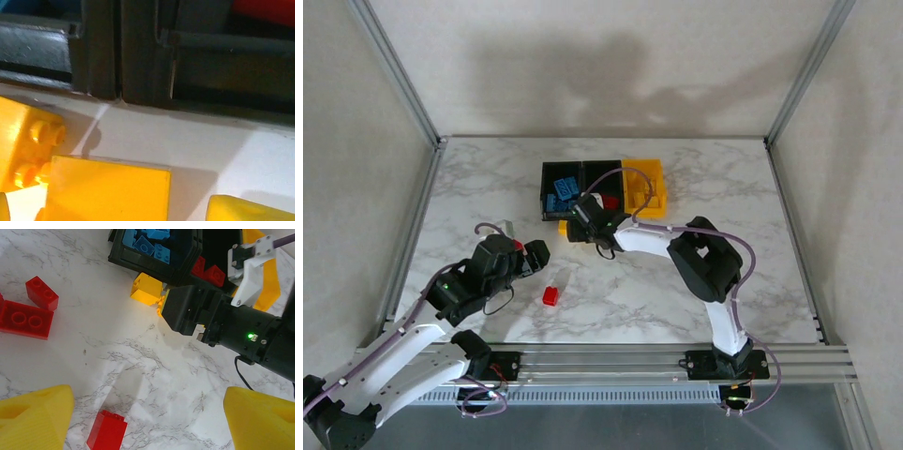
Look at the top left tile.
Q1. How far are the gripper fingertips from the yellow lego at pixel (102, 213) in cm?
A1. Roughly 0.3 centimetres

